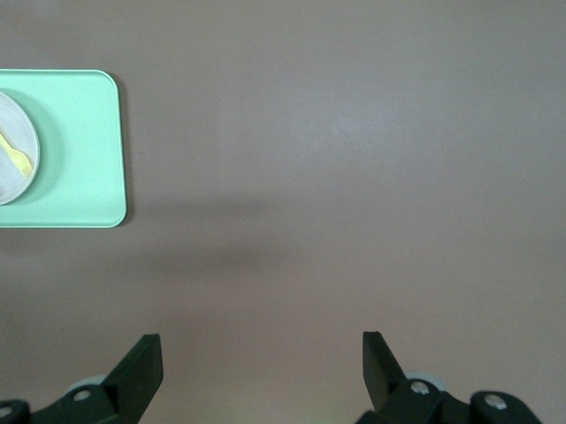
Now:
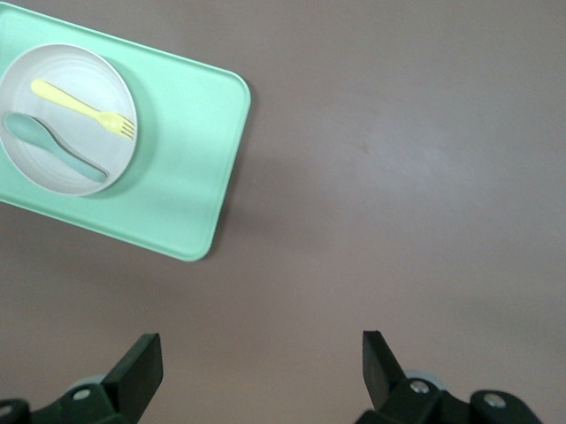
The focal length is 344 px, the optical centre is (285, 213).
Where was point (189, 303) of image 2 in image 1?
[127, 261]
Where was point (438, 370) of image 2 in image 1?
[333, 252]
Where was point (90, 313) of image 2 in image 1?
[53, 296]
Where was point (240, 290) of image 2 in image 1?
[162, 237]
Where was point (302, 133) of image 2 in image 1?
[166, 101]
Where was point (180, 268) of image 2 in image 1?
[111, 235]
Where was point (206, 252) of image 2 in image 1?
[125, 215]
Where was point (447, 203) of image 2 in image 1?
[291, 119]
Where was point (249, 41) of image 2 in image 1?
[103, 43]
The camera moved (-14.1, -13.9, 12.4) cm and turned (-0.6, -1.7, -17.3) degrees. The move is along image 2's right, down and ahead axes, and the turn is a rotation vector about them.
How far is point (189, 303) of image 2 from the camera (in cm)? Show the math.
Same point in image 1: (127, 261)
Lens distortion: small
Without the rotation = (127, 261) rotated by (0.6, 1.7, 17.3) degrees = (133, 210)
Shift in y = 210 − 303 = -93 px
Pixels from centre = 210 − 213 = -3 px
Depth = (focal length × move down − pixels from centre × move ahead) ÷ shift = (344 × (-13.9) − (-3) × 12.4) ÷ (-93) = (-4781.6 − (-37.2)) ÷ (-93) = -4744.4 ÷ (-93) = 51.0 cm
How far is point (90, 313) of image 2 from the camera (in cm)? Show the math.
Same point in image 1: (53, 296)
Lens distortion: small
Without the rotation = (53, 296) rotated by (0.6, 1.7, 17.3) degrees = (55, 221)
Shift in y = 221 − 313 = -92 px
Pixels from centre = 221 − 213 = 8 px
Depth = (focal length × move down − pixels from centre × move ahead) ÷ shift = (344 × (-13.9) − 8 × 12.4) ÷ (-92) = (-4781.6 − 99.2) ÷ (-92) = -4880.8 ÷ (-92) = 53.1 cm
